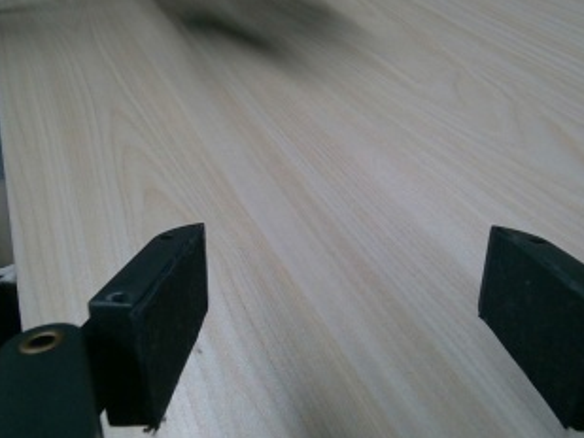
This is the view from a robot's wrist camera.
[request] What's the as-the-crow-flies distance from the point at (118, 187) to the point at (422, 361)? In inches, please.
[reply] 6.6 inches
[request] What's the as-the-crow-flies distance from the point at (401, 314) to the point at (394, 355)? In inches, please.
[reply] 0.6 inches
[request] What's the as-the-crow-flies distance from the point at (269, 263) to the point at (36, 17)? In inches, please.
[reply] 14.3 inches
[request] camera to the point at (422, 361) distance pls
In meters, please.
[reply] 0.138 meters
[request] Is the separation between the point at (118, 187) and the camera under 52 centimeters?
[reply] Yes
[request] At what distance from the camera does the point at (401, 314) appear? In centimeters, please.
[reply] 15.0 centimeters
